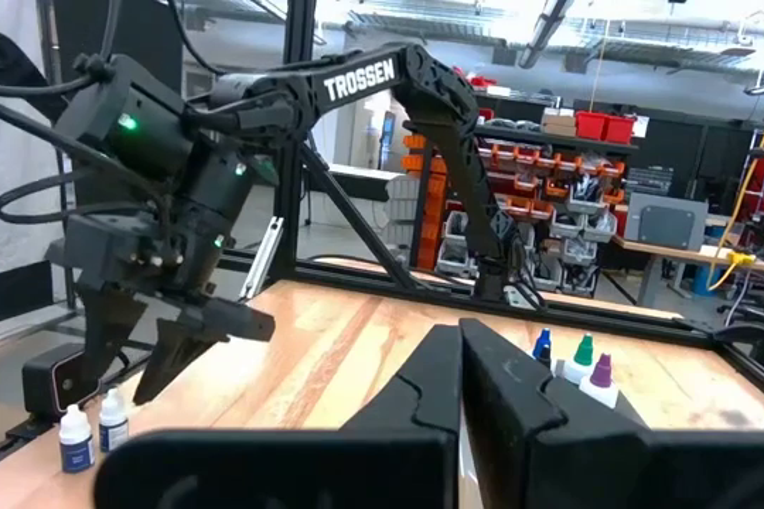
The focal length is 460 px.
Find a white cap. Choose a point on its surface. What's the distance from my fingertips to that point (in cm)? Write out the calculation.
Where the fingertips would meet: pixel (458, 335), depth ~ 10.9 cm
White cap: pixel (74, 423), depth ~ 31.6 cm
Ahead = object depth - fingertip depth = 31.6 - 10.9 = 20.7 cm
Right of the fingertips ~ -24.9 cm
Down from the fingertips ~ 9.8 cm
Distance = sqrt(ahead**2 + right**2 + down**2) = sqrt(20.7**2 + (-24.9)**2 + 9.8**2) = 33.8 cm
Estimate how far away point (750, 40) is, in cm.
411.2
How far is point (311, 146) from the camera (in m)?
0.728
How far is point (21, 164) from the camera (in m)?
2.078
